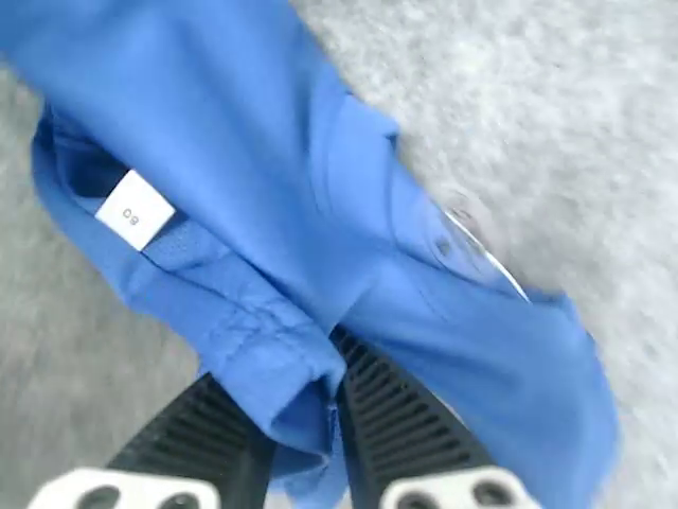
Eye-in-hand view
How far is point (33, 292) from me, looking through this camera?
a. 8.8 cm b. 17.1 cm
b

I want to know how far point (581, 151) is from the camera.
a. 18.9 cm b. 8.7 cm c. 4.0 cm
a

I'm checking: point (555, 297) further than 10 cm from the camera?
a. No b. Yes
b

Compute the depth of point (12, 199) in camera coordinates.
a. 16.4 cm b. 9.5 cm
a

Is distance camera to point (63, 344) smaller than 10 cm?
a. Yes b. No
b

